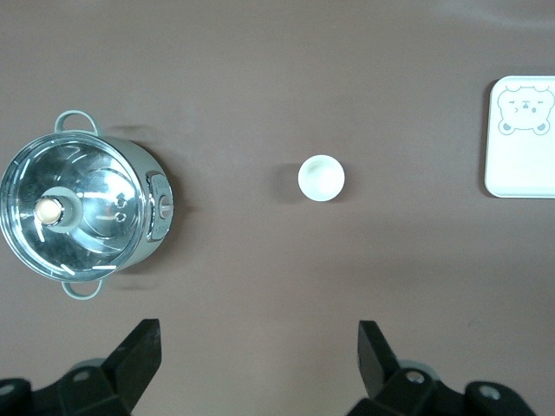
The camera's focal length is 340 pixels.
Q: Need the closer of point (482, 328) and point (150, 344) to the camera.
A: Point (150, 344).
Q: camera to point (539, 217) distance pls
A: 63.5 cm.
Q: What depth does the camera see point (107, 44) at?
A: 63.7 cm.
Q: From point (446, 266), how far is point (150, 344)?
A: 63.6 cm.
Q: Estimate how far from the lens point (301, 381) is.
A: 68.4 cm.
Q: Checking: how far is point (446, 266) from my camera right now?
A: 65.0 cm.
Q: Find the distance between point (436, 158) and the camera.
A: 63.3 cm.
